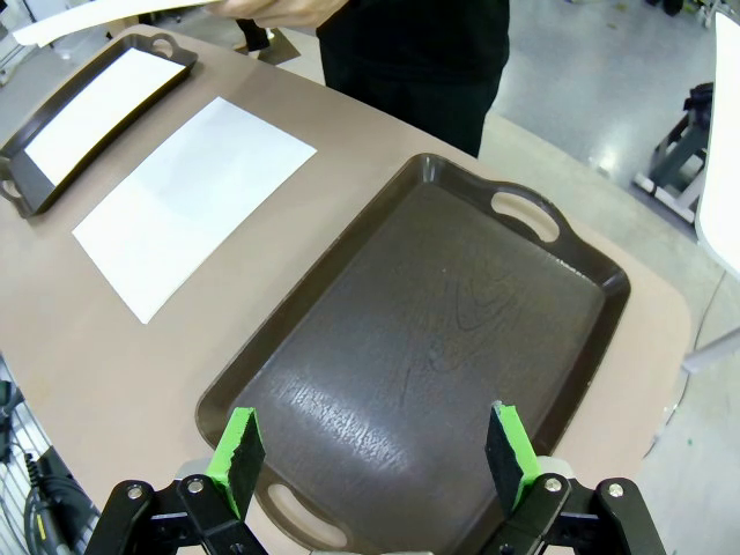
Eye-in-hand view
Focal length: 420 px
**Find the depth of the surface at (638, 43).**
212.5 cm

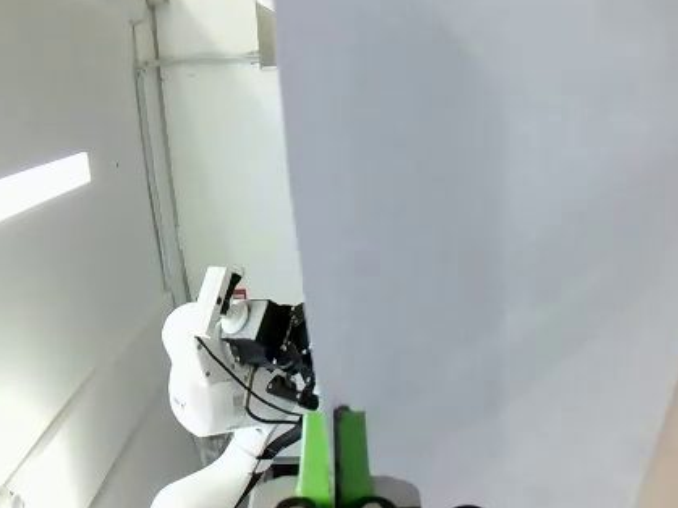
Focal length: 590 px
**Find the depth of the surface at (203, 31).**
446.1 cm

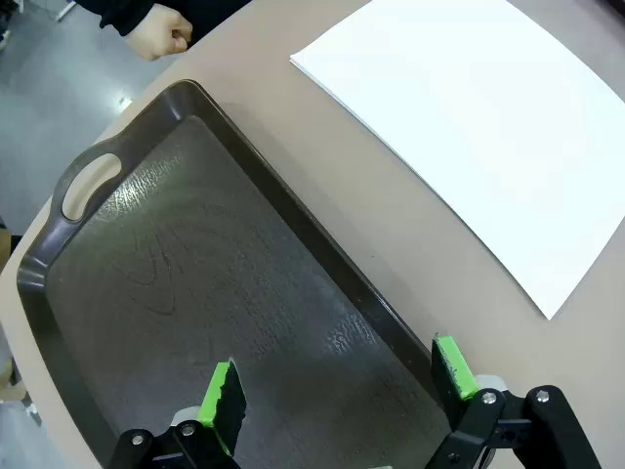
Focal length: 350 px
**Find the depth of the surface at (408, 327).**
21.1 cm

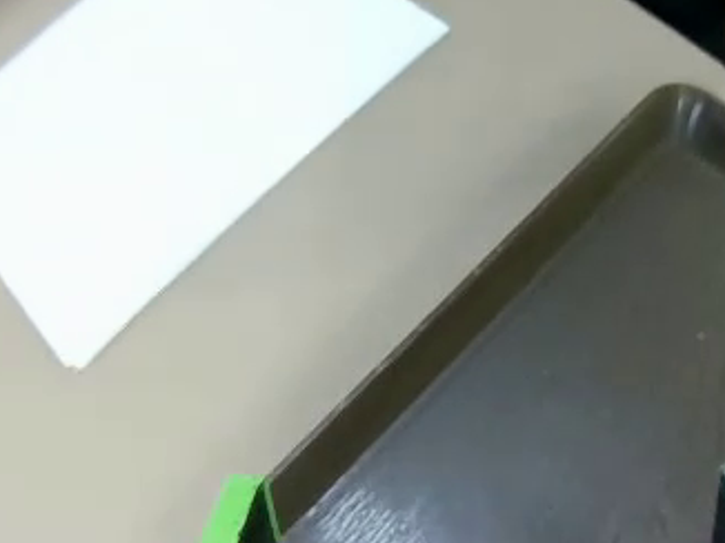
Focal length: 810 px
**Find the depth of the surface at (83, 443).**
39.5 cm

